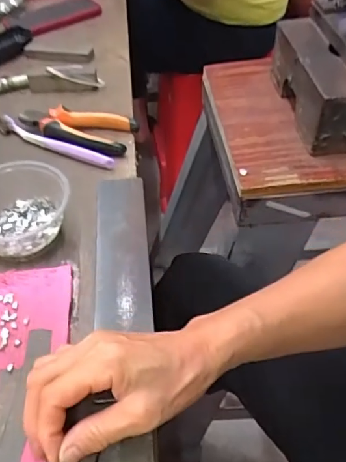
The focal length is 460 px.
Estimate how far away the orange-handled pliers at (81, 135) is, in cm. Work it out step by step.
Opposite edges: (19, 114), (127, 147)
Physical size parallel to the image plane ≈ 13.8 cm
Size in pixels = sqrt((127 - 19)^2 + (147 - 114)^2) = 113 px
Distance from the camera = focal length * physical size / size in pixels = 460 * 13.8 / 113 = 56.2 cm
